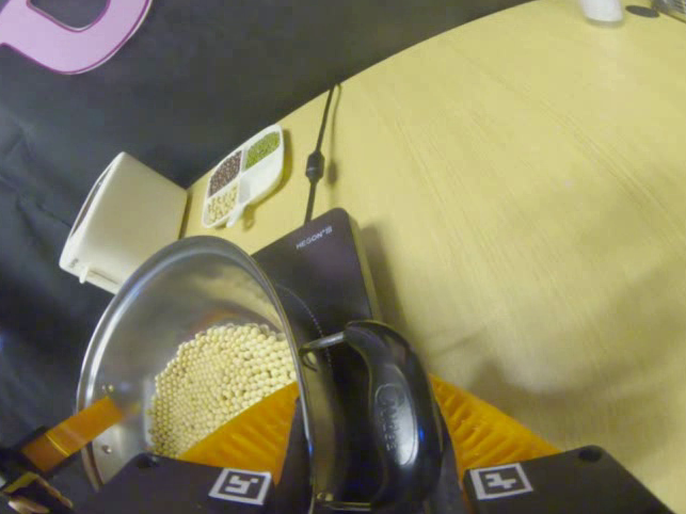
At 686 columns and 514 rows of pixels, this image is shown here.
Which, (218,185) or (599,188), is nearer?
(599,188)

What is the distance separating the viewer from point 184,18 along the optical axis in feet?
1.054

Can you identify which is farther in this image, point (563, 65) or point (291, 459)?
point (563, 65)

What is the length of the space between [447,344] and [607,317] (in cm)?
11.4

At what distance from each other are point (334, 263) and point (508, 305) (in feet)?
0.420

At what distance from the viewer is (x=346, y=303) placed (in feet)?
0.739

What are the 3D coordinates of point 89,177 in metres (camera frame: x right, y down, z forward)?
(-0.495, -0.167, 0.514)

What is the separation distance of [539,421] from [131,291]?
32.6 centimetres

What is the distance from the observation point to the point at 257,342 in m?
0.225

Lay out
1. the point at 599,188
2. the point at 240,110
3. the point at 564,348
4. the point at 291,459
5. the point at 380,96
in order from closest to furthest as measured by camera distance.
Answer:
the point at 291,459 → the point at 564,348 → the point at 599,188 → the point at 380,96 → the point at 240,110

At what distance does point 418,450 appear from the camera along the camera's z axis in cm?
8.6

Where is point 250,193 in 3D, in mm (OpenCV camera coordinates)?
(-124, -95, 438)

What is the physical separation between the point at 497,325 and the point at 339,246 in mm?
130

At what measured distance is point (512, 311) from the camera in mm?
211

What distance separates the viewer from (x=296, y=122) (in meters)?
0.496

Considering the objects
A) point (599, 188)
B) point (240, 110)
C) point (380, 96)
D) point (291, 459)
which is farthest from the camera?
point (240, 110)

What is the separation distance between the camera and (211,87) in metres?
0.437

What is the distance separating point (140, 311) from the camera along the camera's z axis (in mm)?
259

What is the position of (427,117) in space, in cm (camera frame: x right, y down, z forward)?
(9.2, -17.4, 34.2)

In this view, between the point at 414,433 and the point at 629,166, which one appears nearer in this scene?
the point at 414,433

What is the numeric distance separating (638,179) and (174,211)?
0.622 m

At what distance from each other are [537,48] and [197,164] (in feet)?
1.888

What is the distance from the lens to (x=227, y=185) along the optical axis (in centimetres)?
48.1
